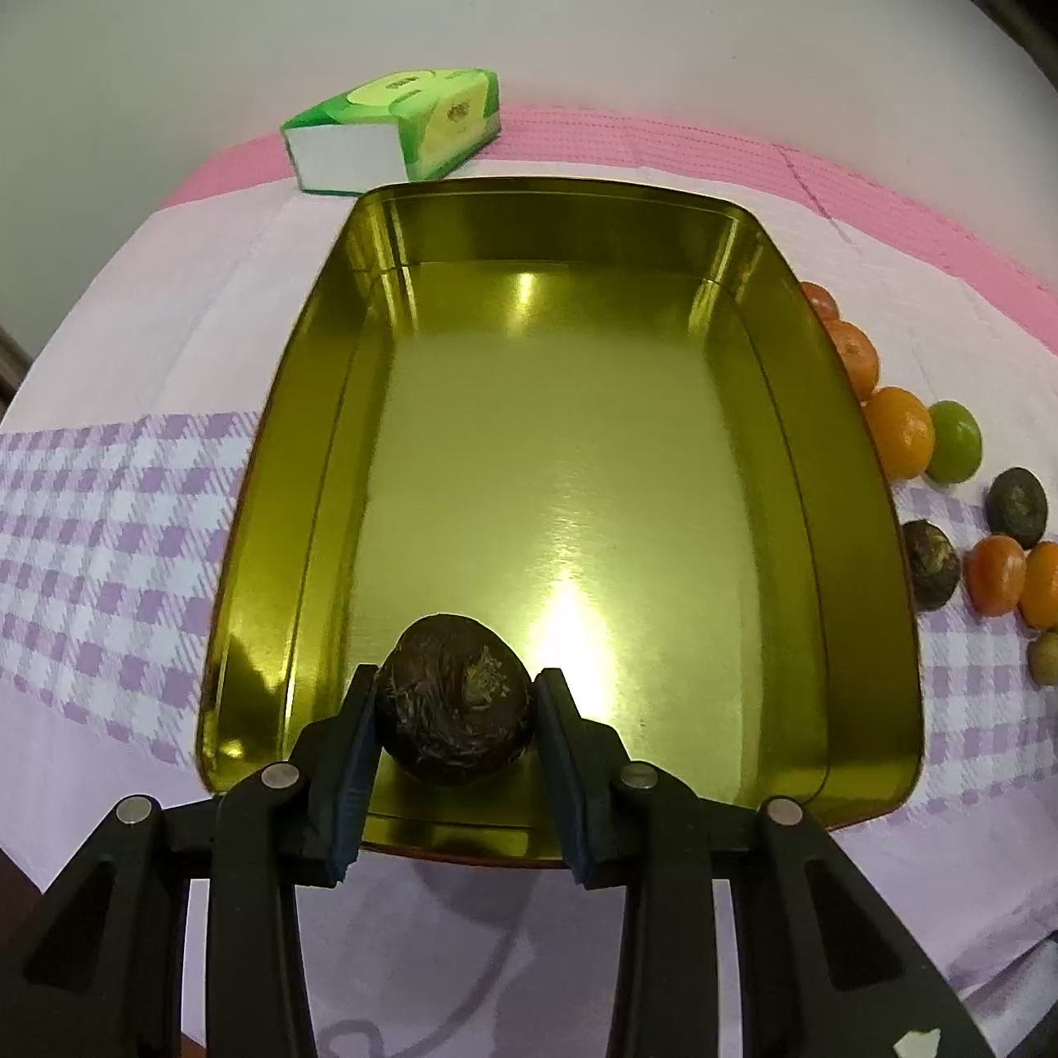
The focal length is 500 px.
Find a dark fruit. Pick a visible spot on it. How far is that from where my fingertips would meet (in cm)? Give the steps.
Where the fingertips would meet: at (460, 685), depth ~ 13.1 cm
Dark fruit: at (452, 703), depth ~ 10.7 cm
Ahead = object depth - fingertip depth = 10.7 - 13.1 = -2.4 cm
Right of the fingertips ~ -0.2 cm
Down from the fingertips ~ -0.2 cm
Distance = sqrt(ahead**2 + right**2 + down**2) = sqrt((-2.4)**2 + (-0.2)**2 + (-0.2)**2) = 2.4 cm
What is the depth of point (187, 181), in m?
0.333
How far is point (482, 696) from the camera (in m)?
0.108
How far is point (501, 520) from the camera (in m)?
0.159
